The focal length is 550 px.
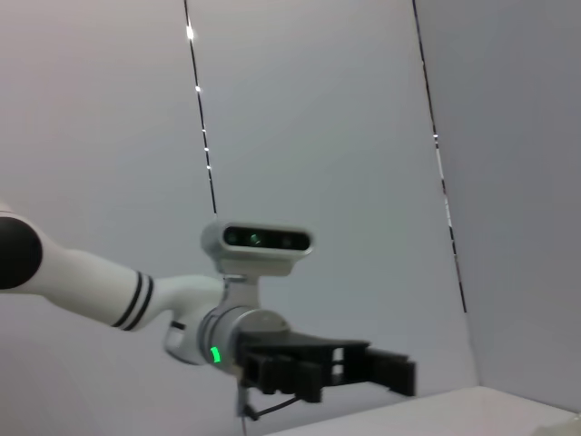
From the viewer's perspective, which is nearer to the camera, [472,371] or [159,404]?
[159,404]

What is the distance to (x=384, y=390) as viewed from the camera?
919 millimetres

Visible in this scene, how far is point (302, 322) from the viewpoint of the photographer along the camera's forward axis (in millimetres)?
894

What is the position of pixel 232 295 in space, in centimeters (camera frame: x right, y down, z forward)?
(-6.0, 7.2, 51.6)

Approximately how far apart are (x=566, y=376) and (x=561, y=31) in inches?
17.74

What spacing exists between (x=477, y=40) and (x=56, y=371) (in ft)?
2.606

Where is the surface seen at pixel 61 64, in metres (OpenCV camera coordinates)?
(-0.356, -0.235, 0.840)

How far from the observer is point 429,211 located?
3.161 feet

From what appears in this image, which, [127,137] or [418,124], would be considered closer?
[127,137]

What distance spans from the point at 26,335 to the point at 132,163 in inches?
11.51

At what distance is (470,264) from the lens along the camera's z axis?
3.051 ft

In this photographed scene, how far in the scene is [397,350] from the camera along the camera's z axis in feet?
3.038

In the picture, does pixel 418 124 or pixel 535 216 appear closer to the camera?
pixel 535 216

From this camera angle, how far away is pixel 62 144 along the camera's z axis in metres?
0.830

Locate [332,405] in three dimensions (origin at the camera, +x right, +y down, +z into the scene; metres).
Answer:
(0.058, 0.302, 0.895)

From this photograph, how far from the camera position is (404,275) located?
0.942 m

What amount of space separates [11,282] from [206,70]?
53.6cm

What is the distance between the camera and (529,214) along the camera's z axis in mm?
779

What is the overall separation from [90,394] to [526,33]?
2.609ft

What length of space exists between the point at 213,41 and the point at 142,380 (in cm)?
54.4

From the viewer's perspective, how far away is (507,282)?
0.845 metres
